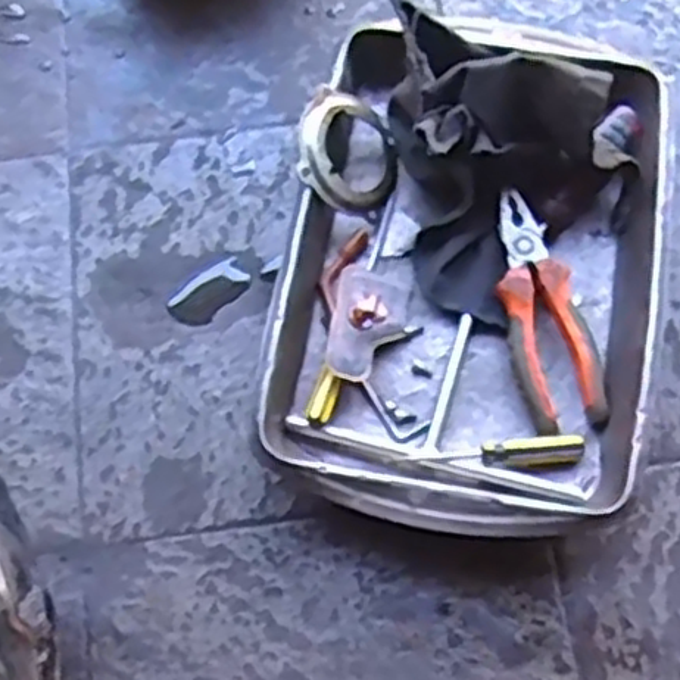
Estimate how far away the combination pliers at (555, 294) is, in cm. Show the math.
Opposite edges: (515, 189), (595, 426)
Actual span across the line of sight: about 16.9 cm
Span in pixels = sqrt((595 - 515)^2 + (426 - 189)^2) = 250 px
Focal length: about 950 px
Distance from the camera = focal length * actual span / span in pixels = 950 * 16.9 / 250 = 64.2 cm
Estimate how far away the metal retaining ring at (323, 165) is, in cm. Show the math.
Opposite edges: (346, 93), (346, 211)
Actual span across the line of sight: about 8.4 cm
Span in pixels = 211 - 93 = 118 px
Distance from the camera = focal length * actual span / span in pixels = 950 * 8.4 / 118 = 67.6 cm
